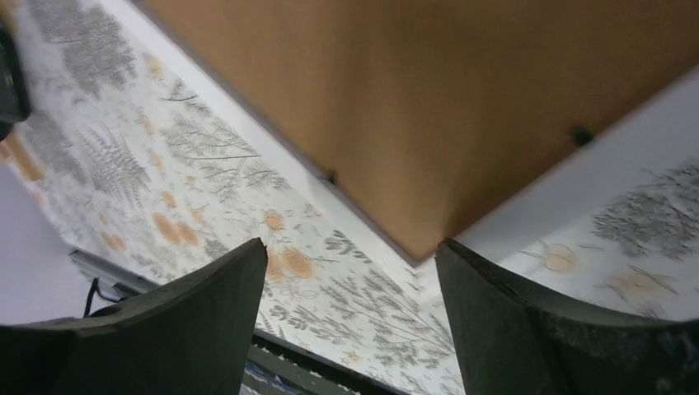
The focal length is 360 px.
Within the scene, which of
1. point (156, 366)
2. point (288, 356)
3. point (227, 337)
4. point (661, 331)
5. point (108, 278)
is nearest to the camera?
point (661, 331)

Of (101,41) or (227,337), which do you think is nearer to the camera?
(227,337)

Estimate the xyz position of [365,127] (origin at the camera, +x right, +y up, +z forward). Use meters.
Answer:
(0.005, 0.031, 0.150)

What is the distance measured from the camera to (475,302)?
4.09 inches

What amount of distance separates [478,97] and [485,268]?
0.188 ft

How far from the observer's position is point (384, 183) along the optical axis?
0.525 feet

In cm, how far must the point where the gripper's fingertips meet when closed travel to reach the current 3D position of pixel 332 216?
3.7

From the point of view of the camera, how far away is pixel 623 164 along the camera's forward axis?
0.352 ft

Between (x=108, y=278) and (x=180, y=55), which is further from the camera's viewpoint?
(x=108, y=278)

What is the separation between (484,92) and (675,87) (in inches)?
1.92

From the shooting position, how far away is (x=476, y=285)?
0.335 ft

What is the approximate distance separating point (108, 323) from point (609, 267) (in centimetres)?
16.9

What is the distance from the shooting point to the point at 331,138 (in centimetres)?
16.3

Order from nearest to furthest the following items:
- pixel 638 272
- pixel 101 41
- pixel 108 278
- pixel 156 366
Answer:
pixel 156 366
pixel 638 272
pixel 101 41
pixel 108 278

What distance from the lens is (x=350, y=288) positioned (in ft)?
0.817

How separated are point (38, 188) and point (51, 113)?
0.288 metres

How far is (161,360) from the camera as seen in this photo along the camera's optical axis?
70mm

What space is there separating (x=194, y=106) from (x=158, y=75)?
0.114 feet

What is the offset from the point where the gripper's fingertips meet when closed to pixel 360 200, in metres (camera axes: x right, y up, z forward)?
(0.005, 0.019, 0.023)

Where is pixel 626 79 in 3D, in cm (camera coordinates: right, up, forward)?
(7.6, 3.4, 9.7)

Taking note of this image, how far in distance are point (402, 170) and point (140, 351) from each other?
113mm

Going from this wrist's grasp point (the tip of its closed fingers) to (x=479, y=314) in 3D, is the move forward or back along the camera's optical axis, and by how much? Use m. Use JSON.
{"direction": "back", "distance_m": 0.048}

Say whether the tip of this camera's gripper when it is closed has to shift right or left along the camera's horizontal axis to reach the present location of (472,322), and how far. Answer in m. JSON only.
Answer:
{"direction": "right", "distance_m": 0.037}

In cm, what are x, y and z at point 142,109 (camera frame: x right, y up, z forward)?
(-16.5, 7.2, 27.6)

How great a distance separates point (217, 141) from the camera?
0.799 ft

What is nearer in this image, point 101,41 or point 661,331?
point 661,331

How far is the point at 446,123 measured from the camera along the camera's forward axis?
0.429ft
